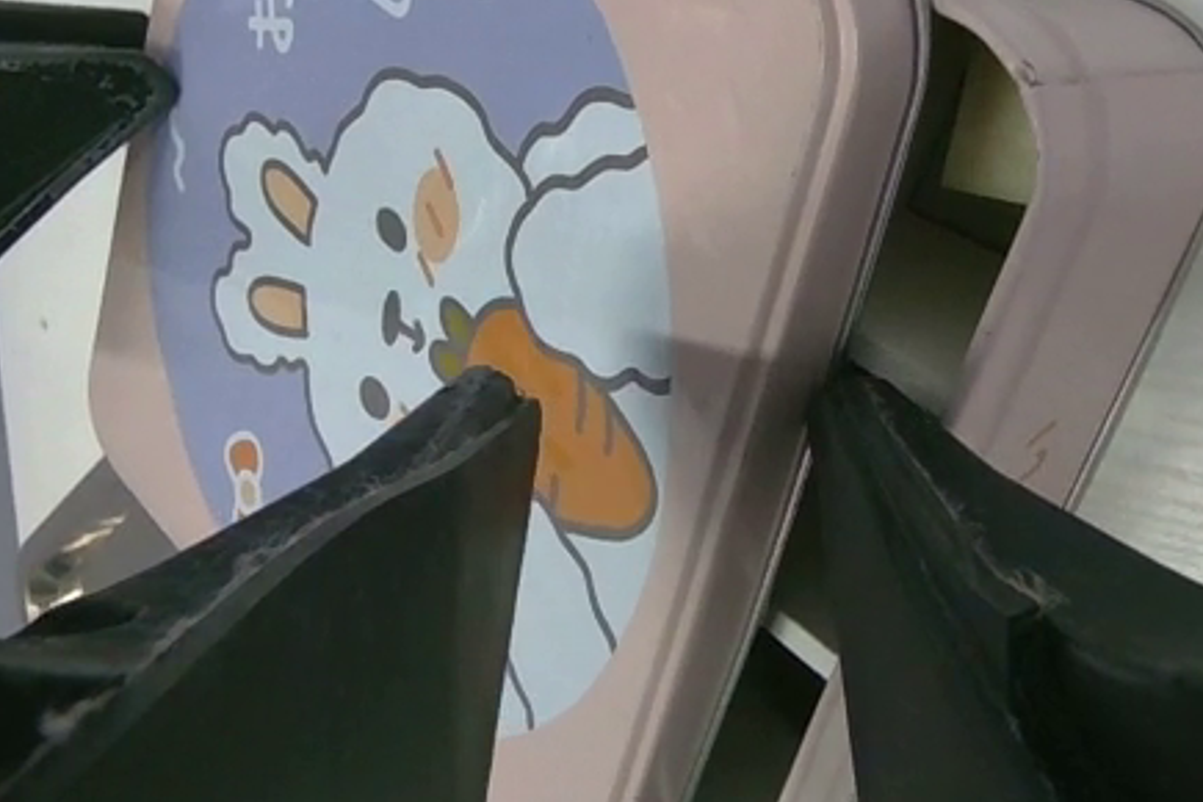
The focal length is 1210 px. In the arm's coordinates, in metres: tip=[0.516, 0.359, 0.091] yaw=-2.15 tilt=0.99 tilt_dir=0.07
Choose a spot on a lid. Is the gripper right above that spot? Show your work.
Lid: at (537, 20)
Going straight down, the gripper lands at: (682, 385)
Offset right in the picture ≈ -0.030 m
Offset up in the picture ≈ 0.045 m
Picture right, in the arm's axes = (cos(yaw), sin(yaw)) = (cos(-2.15), sin(-2.15)) = (-0.547, -0.837)
Picture up, in the arm's axes = (-sin(yaw), cos(yaw)) = (0.837, -0.547)
Move = offset right · picture right + offset up · picture up = -0.030 · (-0.547, -0.837) + 0.045 · (0.837, -0.547) = (0.054, 0.000) m
Goal = tip + move = (0.516, 0.359) + (0.054, 0.000) = (0.570, 0.359) m
Distance to move = √(0.054² + 0.000²) = 0.054 m
Lined up (within 0.02 m)? 0.054 ≥ 0.02, so no
